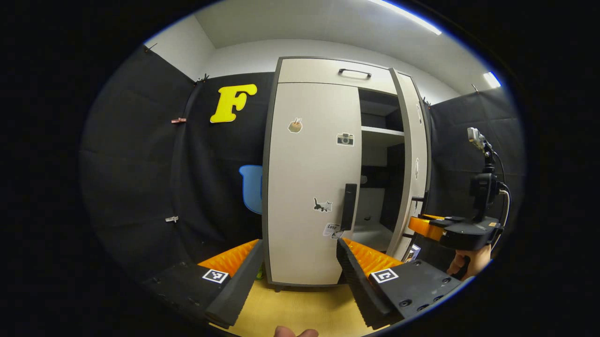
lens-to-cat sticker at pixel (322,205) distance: 16.2 inches
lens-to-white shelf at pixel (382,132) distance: 17.0 inches
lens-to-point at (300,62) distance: 16.2 inches
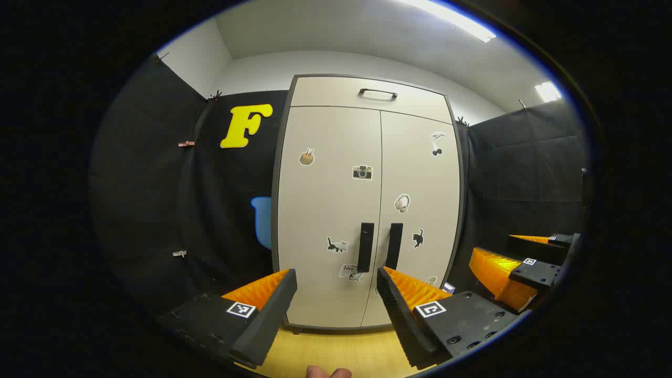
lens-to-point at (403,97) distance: 17.0 inches
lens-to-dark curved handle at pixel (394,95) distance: 16.7 inches
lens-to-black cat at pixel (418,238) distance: 16.1 inches
